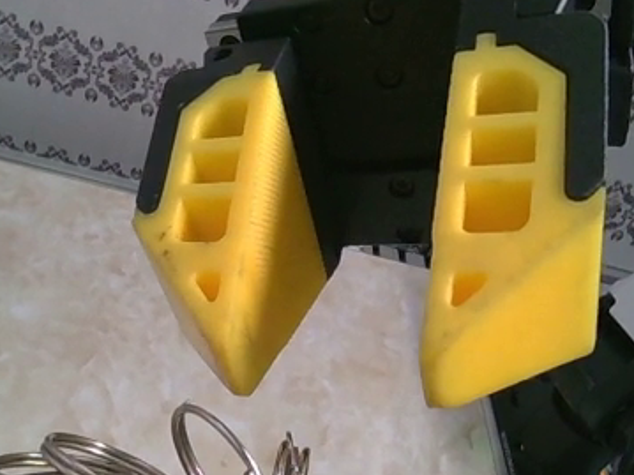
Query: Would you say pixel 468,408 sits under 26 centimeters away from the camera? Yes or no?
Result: No.
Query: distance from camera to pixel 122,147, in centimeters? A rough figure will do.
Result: 75 centimeters or so.
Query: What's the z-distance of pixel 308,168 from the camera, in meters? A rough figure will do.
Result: 0.17 meters or so.
